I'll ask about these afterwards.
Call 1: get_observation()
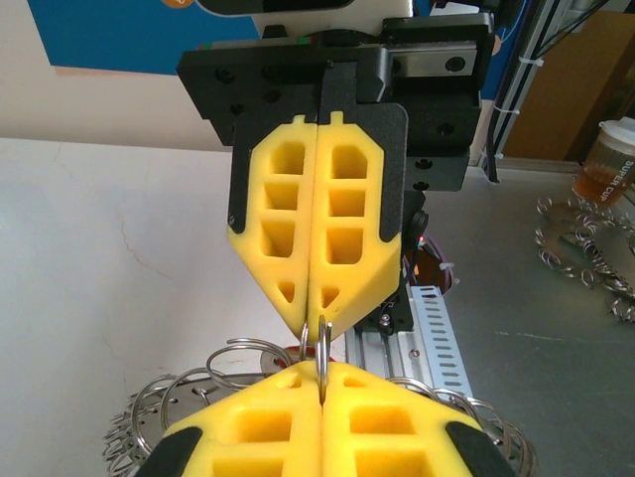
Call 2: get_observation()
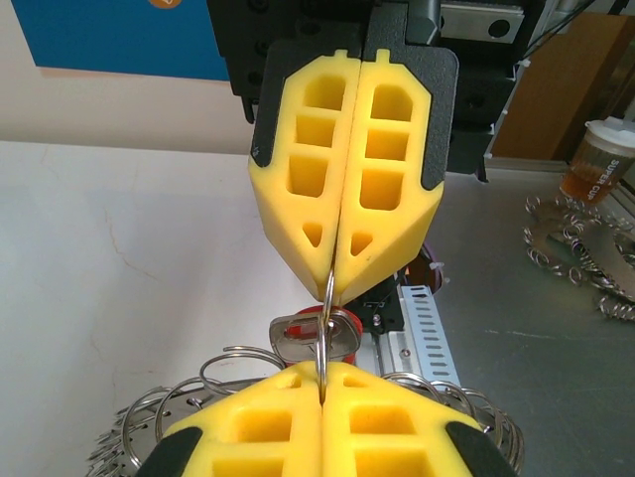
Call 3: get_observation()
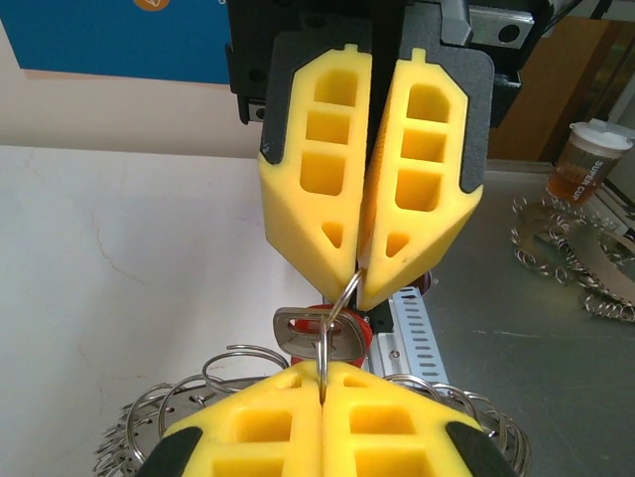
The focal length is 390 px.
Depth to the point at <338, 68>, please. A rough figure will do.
~10 centimeters
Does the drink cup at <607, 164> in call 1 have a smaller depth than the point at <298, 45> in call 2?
no
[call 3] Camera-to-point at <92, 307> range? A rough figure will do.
~45 centimeters
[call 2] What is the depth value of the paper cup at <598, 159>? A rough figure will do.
~65 centimeters
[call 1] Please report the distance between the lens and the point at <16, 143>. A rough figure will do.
~70 centimeters
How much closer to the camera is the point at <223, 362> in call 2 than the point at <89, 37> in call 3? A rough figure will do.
20 centimeters
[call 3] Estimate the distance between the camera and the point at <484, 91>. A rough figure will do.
~10 centimeters
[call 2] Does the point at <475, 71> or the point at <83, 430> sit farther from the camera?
the point at <83, 430>
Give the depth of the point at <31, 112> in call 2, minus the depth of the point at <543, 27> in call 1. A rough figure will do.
10 centimeters
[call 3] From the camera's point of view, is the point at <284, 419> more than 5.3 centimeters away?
yes
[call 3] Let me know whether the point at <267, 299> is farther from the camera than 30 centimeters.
yes
